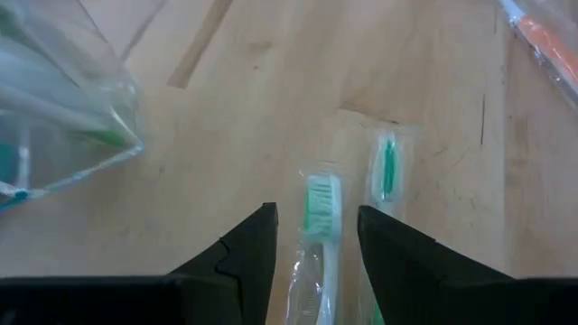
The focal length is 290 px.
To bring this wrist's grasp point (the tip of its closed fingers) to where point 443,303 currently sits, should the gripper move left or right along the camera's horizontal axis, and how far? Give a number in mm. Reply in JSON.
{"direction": "right", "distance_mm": 19}

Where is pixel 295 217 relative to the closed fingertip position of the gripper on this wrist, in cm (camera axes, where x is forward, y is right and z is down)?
(2.8, -0.8, 0.5)

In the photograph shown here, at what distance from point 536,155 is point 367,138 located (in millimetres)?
90

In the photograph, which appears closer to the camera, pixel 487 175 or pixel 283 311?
pixel 283 311

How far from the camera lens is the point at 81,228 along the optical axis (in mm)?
134

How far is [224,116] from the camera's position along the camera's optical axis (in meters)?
0.160

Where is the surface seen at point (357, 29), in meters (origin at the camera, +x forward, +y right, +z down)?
(0.189, 0.042, -0.088)

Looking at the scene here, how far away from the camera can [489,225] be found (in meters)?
0.138

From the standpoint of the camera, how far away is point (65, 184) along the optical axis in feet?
0.469

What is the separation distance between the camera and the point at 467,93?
0.553 feet

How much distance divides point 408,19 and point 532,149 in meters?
0.109

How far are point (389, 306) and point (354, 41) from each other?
0.157 metres

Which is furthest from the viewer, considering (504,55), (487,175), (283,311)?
(504,55)

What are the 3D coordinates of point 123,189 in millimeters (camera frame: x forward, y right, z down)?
(142, -83, 12)

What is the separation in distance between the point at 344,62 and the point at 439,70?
0.057m

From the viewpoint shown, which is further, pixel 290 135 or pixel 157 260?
pixel 290 135

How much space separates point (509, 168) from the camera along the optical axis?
0.150 meters

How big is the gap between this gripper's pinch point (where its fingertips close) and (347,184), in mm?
41

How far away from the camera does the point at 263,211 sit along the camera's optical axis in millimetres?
98

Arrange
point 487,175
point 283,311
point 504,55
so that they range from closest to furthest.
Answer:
1. point 283,311
2. point 487,175
3. point 504,55

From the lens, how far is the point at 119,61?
17.5cm

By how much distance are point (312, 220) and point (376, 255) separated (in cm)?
4.3

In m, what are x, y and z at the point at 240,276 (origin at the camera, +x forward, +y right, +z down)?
(0.060, -0.011, 0.023)

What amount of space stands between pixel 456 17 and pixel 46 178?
260mm

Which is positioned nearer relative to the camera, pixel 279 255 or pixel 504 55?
pixel 279 255

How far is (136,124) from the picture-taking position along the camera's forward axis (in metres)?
0.158

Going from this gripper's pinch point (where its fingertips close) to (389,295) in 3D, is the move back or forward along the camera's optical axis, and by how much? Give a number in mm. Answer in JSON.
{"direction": "back", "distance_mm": 29}
